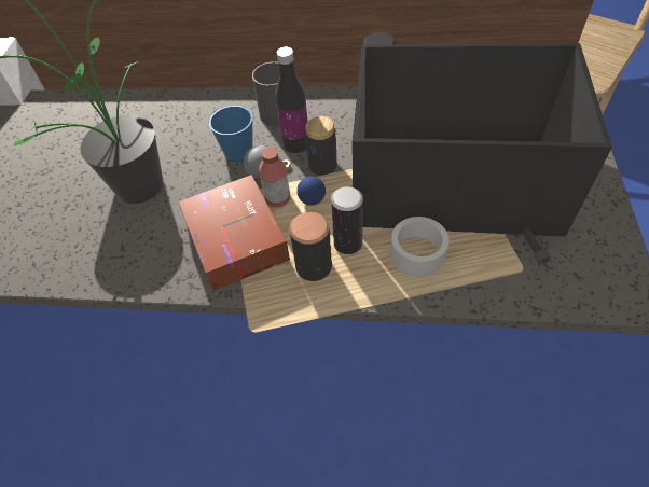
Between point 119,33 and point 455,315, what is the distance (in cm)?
111.4

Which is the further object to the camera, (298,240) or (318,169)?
(318,169)

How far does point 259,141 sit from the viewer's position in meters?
1.17

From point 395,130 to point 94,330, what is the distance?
1.30 m

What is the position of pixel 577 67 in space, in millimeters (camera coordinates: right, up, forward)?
(435, 305, 939)

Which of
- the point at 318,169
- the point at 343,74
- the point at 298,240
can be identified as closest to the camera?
the point at 298,240

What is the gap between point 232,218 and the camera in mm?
967

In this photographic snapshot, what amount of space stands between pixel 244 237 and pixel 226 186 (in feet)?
0.43

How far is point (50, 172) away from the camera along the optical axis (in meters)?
1.15

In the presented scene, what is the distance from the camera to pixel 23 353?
178.9 centimetres

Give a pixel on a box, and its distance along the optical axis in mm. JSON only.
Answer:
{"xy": [234, 232], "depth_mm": 948}

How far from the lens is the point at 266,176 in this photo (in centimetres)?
98.6

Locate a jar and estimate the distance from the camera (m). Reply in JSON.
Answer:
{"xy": [321, 145], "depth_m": 1.028}

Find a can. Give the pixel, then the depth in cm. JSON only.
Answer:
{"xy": [347, 220], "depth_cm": 89.4}

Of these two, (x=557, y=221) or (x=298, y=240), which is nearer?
(x=298, y=240)

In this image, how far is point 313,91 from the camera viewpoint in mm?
1266

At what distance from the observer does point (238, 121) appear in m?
1.13

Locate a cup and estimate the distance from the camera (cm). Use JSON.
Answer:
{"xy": [232, 124], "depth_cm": 113.9}

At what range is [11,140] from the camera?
122.4 cm

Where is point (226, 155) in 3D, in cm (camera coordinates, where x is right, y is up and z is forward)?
(-21.0, 19.0, 112.9)

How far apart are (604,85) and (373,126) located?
3.374 ft
